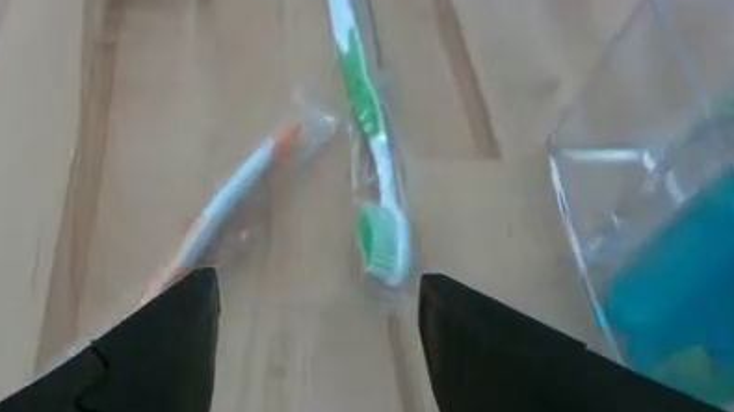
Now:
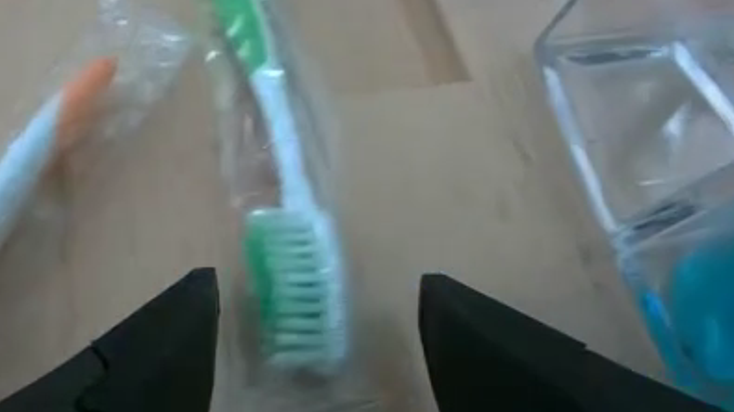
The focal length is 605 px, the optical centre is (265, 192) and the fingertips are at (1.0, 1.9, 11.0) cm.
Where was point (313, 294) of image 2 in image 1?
[391, 245]
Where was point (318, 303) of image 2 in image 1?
[393, 249]
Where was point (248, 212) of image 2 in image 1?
[361, 204]
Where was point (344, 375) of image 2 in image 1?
[401, 286]
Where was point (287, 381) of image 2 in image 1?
[370, 281]
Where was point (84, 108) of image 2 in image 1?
[283, 147]
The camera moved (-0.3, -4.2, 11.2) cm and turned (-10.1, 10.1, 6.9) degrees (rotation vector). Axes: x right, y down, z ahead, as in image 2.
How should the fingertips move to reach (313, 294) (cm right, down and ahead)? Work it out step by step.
Same point in image 1: (391, 245)
Lens distortion: small
Corrected for the turn = (391, 245) rotated by (10.1, -10.1, -6.9) degrees = (282, 129)
Shift in y = 129 − 294 = -165 px
Pixels from centre = 129 − 192 = -63 px
Depth = (focal length × move down − pixels from centre × move ahead) ÷ shift = (605 × (-4.2) − (-63) × 11.2) ÷ (-165) = (-2541 − (-705.6)) ÷ (-165) = -1835.4 ÷ (-165) = 11.1 cm
Right of the camera = (x − centre x) × depth ÷ focal length = (313 − 265) × 11.1 ÷ 605 = 0.9 cm
Down from the camera = (y − centre y) × depth ÷ focal length = (294 − 192) × 11.1 ÷ 605 = 1.9 cm
Offset = (right, down, depth) − fingertips = (0.9, 1.9, 11.1) − (1.0, 1.9, 11.0) = (-0.1, 0.0, 0.1) cm
Would the fingertips close on that exact spot? yes
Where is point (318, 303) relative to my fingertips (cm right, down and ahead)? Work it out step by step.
Same point in image 1: (393, 249)
Lens distortion: small
Corrected for the turn = (393, 249) rotated by (10.1, -10.1, -6.9) degrees = (284, 133)
Shift in y = 133 − 303 = -170 px
Pixels from centre = 133 − 192 = -59 px
Depth = (focal length × move down − pixels from centre × move ahead) ÷ shift = (605 × (-4.2) − (-59) × 11.2) ÷ (-170) = (-2541 − (-660.8)) ÷ (-170) = -1880.2 ÷ (-170) = 11.1 cm
Right of the camera = (x − centre x) × depth ÷ focal length = (318 − 265) × 11.1 ÷ 605 = 1.0 cm
Down from the camera = (y − centre y) × depth ÷ focal length = (303 − 192) × 11.1 ÷ 605 = 2.0 cm
Offset = (right, down, depth) − fingertips = (1.0, 2.0, 11.1) − (1.0, 1.9, 11.0) = (0.0, 0.1, 0.1) cm
Would the fingertips close on that exact spot? yes
